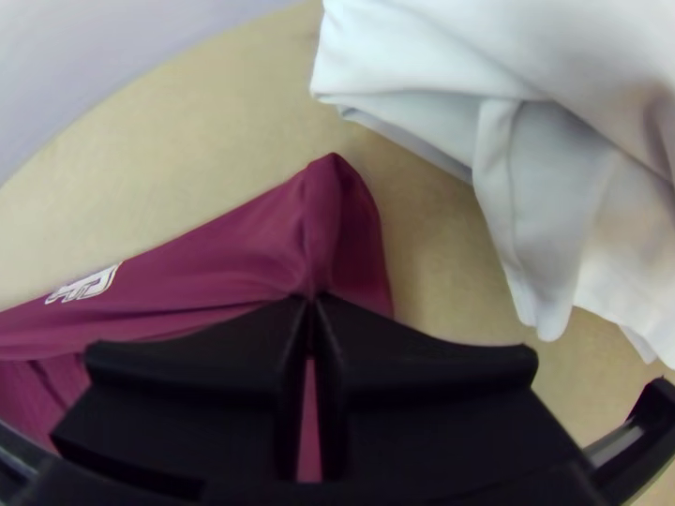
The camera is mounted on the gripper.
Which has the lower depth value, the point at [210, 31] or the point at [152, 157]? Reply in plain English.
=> Depth-wise, of the point at [210, 31] and the point at [152, 157], the nearer is the point at [152, 157].
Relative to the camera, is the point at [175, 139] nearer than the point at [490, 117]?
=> no
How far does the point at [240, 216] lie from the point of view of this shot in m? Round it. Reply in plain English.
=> The point at [240, 216] has a depth from the camera of 0.18m.
